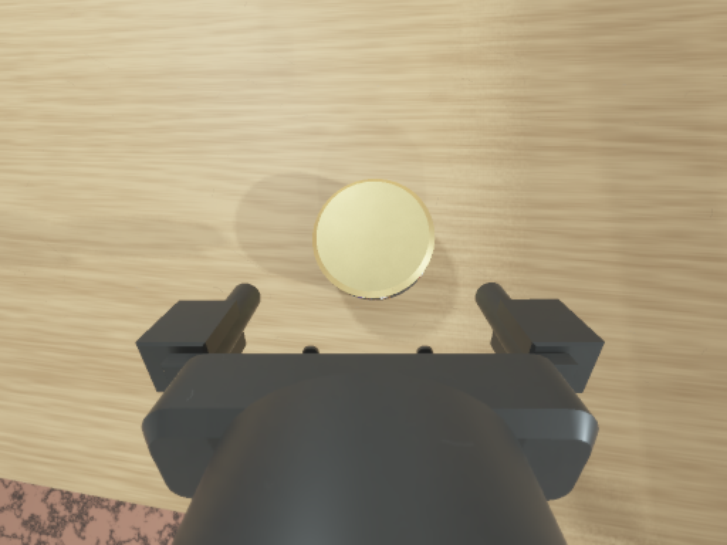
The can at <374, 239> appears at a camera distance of 8.0 inches.
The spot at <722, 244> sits 8.3 inches from the camera.
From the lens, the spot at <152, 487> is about 9.1 inches away.
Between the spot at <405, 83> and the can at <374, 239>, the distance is 6.0 inches.
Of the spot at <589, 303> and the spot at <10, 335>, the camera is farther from the spot at <10, 335>.
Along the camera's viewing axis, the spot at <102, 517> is 40.7 inches out.
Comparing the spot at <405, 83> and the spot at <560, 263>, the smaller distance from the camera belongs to the spot at <560, 263>.
